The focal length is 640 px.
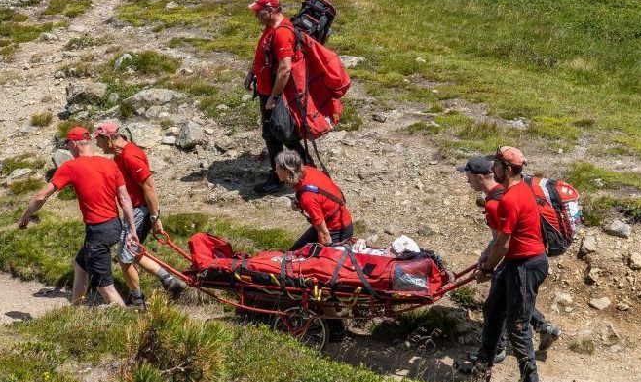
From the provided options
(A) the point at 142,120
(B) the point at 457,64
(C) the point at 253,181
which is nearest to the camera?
(C) the point at 253,181

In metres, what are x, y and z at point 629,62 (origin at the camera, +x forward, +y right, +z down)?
(23.34, 10.66, -4.43)

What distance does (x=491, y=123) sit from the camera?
17110mm

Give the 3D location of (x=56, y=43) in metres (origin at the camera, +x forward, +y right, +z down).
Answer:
(28.24, -11.93, -6.69)

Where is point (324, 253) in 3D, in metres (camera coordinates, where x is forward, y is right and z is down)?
(9.30, 0.05, 0.91)

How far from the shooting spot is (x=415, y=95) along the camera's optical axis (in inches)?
758

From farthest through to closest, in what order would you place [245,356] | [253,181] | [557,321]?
1. [253,181]
2. [557,321]
3. [245,356]

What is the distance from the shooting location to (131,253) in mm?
10022

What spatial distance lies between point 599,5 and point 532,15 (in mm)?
4500

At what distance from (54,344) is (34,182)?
8.34 m

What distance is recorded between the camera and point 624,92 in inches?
819

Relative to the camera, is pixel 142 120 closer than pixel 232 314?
No

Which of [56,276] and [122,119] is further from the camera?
[122,119]

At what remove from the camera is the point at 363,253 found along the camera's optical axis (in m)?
9.43

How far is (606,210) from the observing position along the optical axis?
40.9ft

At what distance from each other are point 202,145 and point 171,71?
20.1ft

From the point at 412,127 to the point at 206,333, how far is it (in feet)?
38.1

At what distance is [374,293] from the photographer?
886cm

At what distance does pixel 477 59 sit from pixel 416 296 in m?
16.6

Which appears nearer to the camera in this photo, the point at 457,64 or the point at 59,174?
the point at 59,174

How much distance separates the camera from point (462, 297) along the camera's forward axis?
1111 centimetres

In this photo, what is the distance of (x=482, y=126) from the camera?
16.7 m

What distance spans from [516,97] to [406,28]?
930 cm
